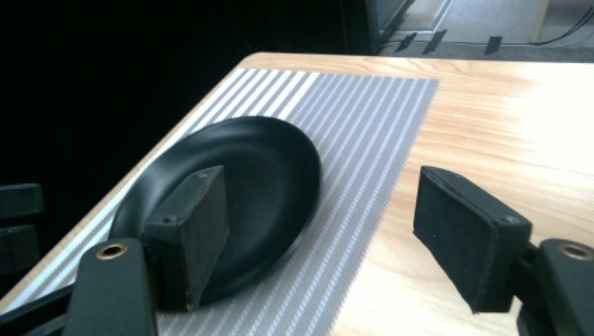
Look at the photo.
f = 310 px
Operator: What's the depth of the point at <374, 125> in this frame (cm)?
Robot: Around 31.3 cm
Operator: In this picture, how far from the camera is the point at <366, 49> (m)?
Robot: Around 1.371 m
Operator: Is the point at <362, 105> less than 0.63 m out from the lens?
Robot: Yes
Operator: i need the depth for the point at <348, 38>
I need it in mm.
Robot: Around 1342 mm
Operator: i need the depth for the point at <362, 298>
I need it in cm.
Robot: Around 20.9 cm
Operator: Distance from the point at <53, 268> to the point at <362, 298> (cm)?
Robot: Around 32.0 cm
